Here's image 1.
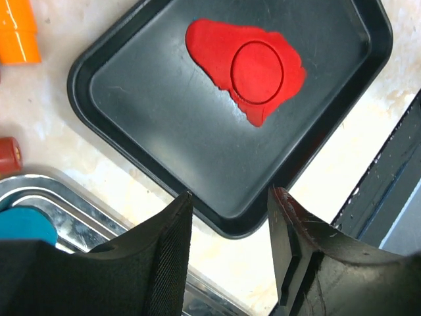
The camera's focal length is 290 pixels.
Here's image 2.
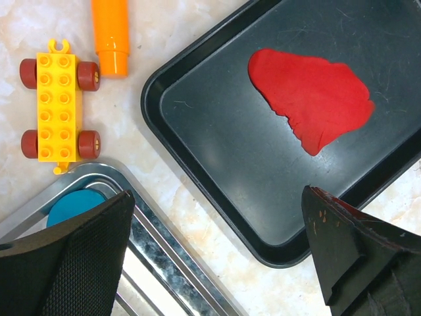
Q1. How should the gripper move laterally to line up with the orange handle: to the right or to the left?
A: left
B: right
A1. A

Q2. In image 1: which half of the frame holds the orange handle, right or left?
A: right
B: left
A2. B

